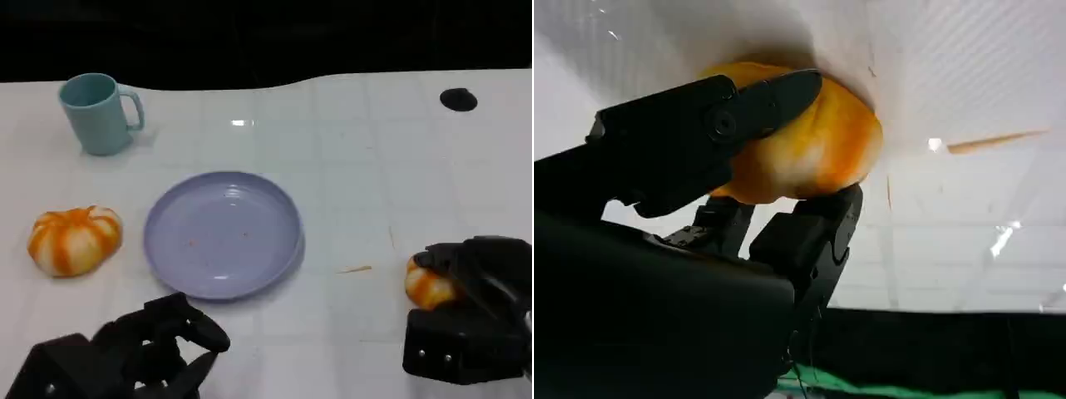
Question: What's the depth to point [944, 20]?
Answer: ~0.109 m

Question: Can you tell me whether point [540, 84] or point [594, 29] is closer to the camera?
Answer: point [594, 29]

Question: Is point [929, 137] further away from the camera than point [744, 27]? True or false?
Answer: true

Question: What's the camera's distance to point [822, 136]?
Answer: ~0.111 m

